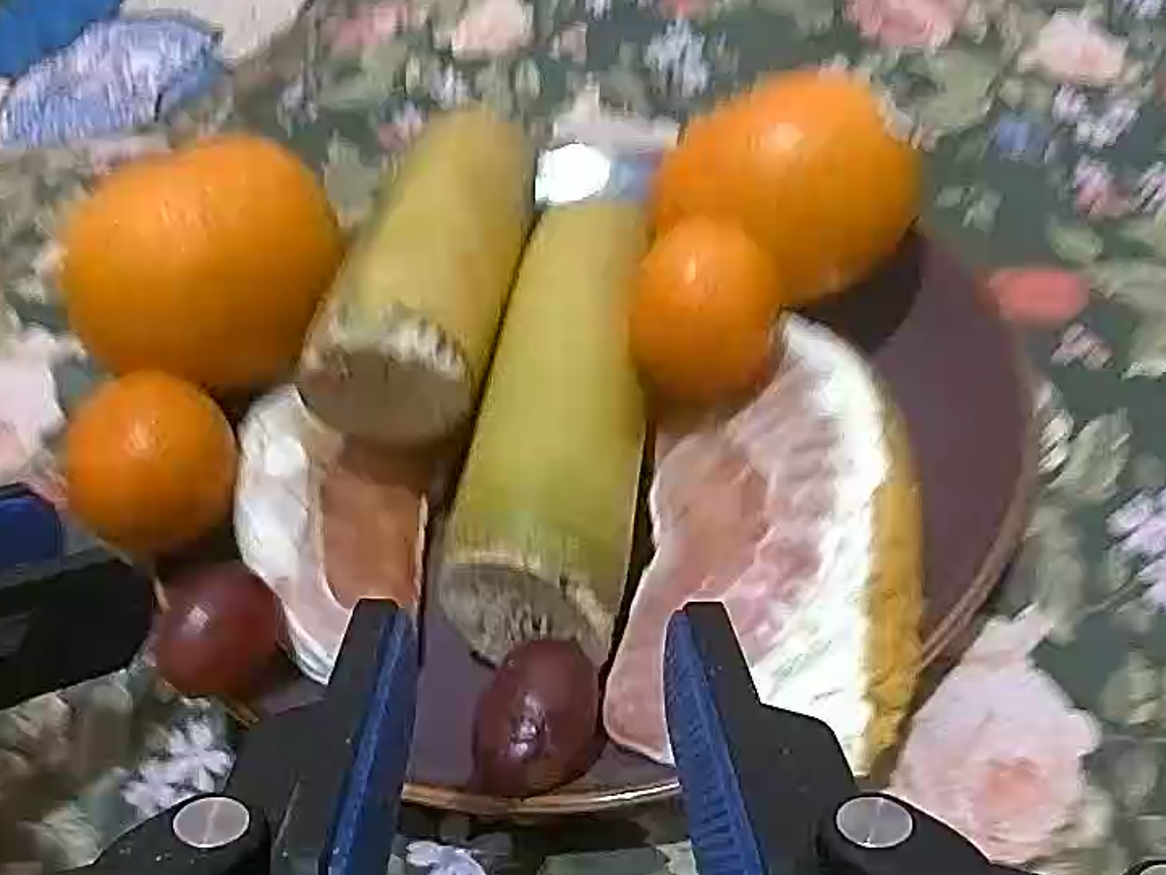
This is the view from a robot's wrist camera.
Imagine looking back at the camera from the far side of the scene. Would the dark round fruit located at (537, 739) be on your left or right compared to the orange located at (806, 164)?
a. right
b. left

a

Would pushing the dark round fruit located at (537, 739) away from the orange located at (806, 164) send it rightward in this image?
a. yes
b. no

b

